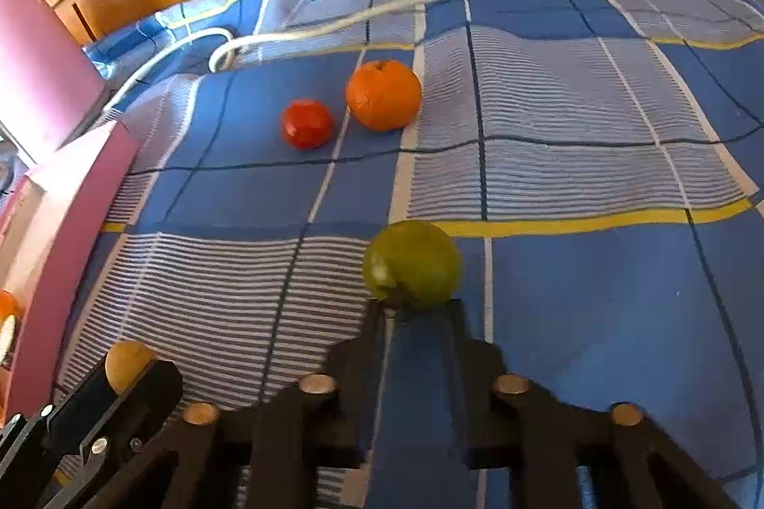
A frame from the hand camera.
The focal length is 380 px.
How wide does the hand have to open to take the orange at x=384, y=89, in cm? 3.9 cm
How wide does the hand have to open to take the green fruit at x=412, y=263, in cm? 3.1 cm
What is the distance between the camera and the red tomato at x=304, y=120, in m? 0.192 m
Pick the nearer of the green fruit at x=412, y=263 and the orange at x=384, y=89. the green fruit
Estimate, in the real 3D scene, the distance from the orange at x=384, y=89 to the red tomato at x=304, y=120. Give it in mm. 45 mm
